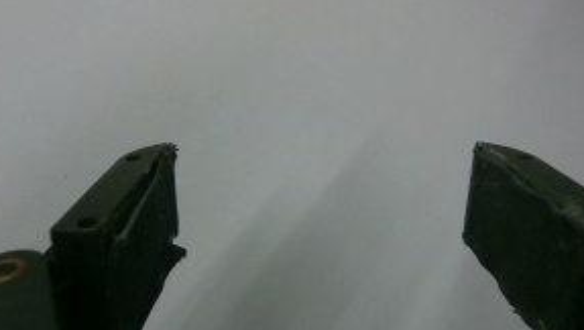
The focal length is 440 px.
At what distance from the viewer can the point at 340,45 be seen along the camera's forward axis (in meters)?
0.180

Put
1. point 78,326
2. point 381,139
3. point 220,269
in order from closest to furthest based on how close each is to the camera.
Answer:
point 78,326, point 220,269, point 381,139

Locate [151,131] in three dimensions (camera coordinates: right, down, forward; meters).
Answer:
(-0.051, -0.012, 0.158)

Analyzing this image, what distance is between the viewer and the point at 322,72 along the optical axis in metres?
0.173

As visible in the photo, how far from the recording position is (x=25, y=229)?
0.465ft

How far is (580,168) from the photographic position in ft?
0.540

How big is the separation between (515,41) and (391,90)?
6.4cm

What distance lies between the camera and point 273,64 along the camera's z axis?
0.569 feet

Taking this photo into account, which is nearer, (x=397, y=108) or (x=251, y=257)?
(x=251, y=257)

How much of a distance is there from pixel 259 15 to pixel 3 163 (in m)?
0.111

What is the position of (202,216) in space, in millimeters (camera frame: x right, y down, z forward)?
(-30, 17, 147)

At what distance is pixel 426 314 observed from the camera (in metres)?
0.139

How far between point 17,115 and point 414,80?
0.494 ft

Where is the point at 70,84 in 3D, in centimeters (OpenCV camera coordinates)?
(-8.4, -3.1, 16.5)

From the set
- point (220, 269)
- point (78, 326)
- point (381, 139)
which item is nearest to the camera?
point (78, 326)

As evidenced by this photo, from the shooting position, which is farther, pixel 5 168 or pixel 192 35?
pixel 192 35

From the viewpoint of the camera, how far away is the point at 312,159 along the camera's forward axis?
0.158 metres

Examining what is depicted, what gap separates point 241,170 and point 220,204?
1.4cm

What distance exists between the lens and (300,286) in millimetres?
140

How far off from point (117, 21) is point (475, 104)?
0.149 m

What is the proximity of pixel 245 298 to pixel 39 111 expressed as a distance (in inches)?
3.99

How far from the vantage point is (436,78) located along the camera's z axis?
6.96 inches

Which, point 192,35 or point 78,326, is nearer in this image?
point 78,326
